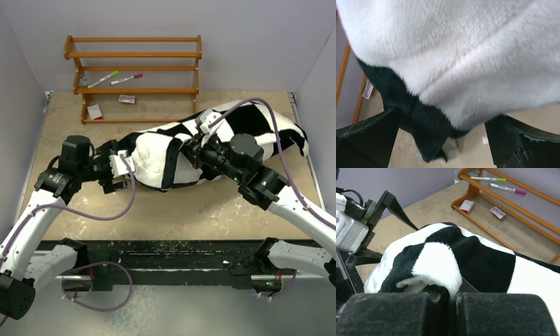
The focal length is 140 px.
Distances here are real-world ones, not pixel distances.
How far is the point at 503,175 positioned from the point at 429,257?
24.25 inches

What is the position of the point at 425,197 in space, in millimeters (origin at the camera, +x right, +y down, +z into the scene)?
(-142, -324, 793)

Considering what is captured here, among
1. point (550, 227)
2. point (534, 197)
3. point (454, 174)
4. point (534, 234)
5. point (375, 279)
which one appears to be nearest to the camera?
point (375, 279)

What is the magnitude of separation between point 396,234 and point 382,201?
0.414 m

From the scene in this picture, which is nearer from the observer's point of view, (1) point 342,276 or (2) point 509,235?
(1) point 342,276

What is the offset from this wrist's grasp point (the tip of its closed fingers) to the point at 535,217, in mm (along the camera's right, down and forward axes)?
(269, -130, 275)

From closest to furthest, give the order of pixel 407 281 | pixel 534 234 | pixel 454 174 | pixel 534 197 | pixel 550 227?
pixel 407 281 → pixel 550 227 → pixel 534 197 → pixel 534 234 → pixel 454 174

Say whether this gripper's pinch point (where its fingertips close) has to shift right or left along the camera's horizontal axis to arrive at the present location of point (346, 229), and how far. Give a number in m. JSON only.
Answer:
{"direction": "left", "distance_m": 0.125}

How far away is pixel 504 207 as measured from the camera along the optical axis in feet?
2.161

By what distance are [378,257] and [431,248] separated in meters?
0.227

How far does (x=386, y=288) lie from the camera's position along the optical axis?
0.285ft

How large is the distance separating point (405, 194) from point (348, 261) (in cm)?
58.3

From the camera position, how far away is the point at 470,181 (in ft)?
1.799

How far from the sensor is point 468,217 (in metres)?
0.634

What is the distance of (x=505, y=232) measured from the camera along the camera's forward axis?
0.601 m

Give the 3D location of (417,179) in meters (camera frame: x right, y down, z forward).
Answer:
(-0.167, -0.382, 0.698)

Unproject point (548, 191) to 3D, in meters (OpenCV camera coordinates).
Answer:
(0.345, -0.220, 0.476)

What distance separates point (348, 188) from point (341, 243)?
522 mm

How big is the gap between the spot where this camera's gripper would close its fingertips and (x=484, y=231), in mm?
494

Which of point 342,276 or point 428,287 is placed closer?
point 428,287

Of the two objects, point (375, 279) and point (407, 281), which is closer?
point (407, 281)

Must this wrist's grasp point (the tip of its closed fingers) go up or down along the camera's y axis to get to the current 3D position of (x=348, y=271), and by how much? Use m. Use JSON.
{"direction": "down", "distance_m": 0.052}

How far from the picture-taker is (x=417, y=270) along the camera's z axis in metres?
0.082

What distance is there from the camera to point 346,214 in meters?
0.167

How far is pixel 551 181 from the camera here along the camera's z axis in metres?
0.456

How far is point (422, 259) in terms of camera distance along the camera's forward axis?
8.9 cm
